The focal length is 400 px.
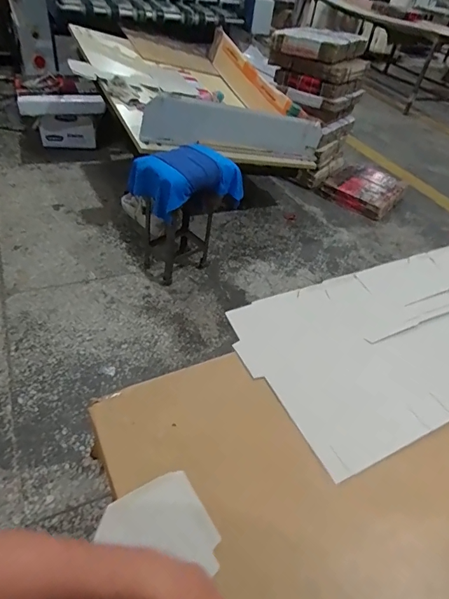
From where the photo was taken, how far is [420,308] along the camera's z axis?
87.7 cm

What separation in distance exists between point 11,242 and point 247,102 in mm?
1464

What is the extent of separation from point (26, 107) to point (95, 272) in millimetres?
1106

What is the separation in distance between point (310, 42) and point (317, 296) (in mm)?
1958

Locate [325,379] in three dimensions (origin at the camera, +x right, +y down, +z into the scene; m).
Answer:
(0.183, 0.145, 0.719)

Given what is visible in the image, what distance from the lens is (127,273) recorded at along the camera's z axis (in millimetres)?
1810

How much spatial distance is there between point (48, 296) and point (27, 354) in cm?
29.8

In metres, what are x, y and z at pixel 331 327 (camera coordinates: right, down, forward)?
(0.215, 0.057, 0.807)

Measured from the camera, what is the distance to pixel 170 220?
1.542m

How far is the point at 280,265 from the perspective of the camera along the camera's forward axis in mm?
2066

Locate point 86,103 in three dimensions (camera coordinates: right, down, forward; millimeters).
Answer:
(-805, -1147, 2332)

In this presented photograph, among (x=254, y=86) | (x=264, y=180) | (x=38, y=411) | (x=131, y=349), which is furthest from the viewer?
(x=264, y=180)

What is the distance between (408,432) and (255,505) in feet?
0.923

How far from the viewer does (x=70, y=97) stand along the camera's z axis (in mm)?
2306

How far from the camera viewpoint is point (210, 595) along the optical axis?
34.2cm

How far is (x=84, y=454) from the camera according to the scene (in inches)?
47.63

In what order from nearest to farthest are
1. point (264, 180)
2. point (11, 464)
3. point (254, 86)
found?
point (11, 464) → point (254, 86) → point (264, 180)

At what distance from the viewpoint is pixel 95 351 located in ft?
4.853

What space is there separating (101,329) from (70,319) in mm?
126

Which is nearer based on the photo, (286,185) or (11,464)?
(11,464)

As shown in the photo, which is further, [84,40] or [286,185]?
[286,185]

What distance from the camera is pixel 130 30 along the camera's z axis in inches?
91.16

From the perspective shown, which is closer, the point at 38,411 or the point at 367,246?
the point at 38,411
